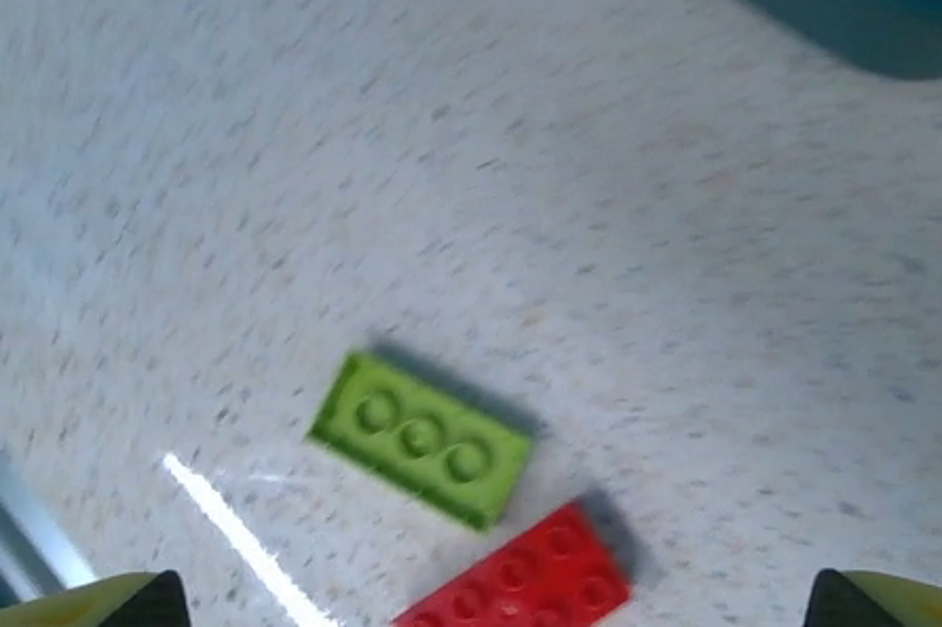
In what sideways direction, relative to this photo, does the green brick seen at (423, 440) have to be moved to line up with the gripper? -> right
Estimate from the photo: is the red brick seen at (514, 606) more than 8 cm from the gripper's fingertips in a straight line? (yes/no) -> yes
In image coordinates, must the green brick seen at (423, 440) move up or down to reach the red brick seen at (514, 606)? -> down
